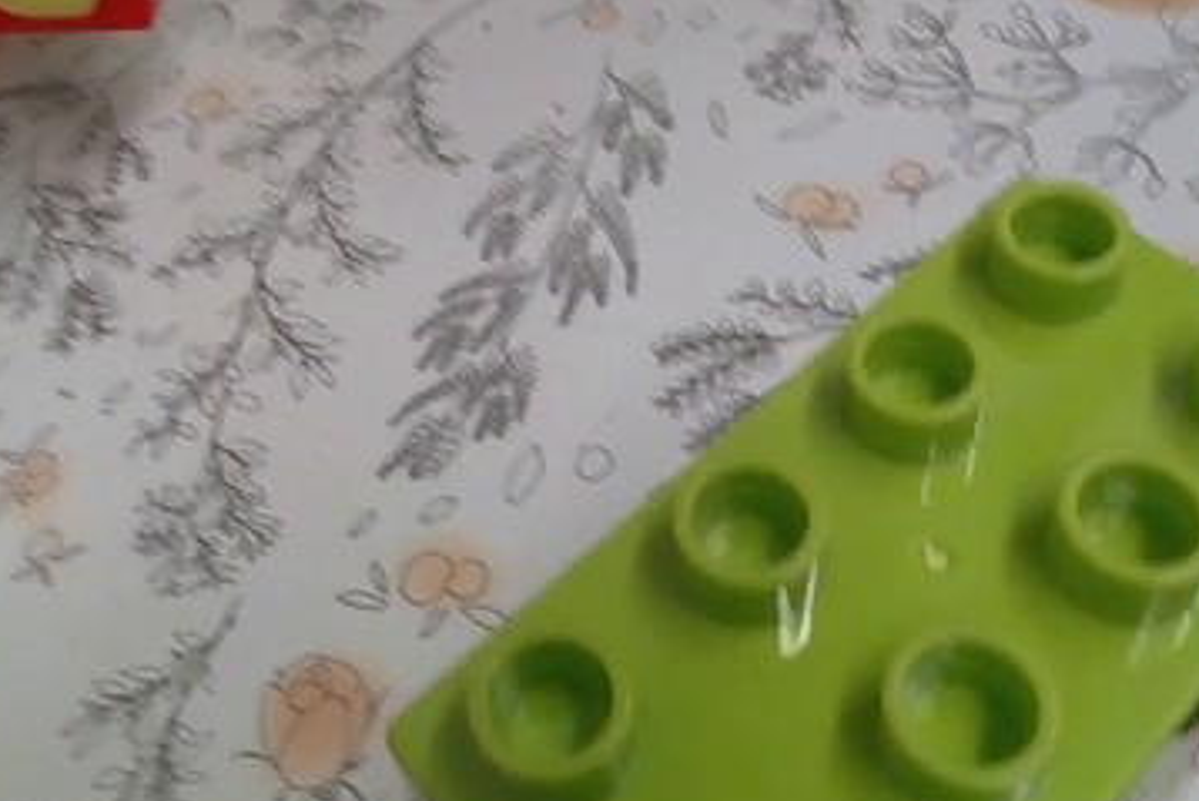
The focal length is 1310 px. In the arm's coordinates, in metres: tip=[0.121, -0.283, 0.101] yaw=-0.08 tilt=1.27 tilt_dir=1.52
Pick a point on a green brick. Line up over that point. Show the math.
Green brick: pixel (808, 728)
Where the gripper would land: (582, 687)
Error right in the picture ≈ 0.015 m
Error up in the picture ≈ -0.010 m
Picture right, in the arm's axes = (cos(yaw), sin(yaw)) = (cos(-0.08), sin(-0.08)) = (0.997, -0.080)
Picture up, in the arm's axes = (-sin(yaw), cos(yaw)) = (0.080, 0.997)
Move = error right × picture right + error up × picture up = 0.015 × (0.997, -0.080) + (-0.010) × (0.080, 0.997) = (0.014, -0.011) m
New position = tip + move = (0.121, -0.283) + (0.014, -0.011) = (0.135, -0.294) m
Length of the move = √(0.014² + (-0.011)²) = 0.018 m
Lined up to begin with (within 0.02 m)? 0.018 < 0.02, so yes
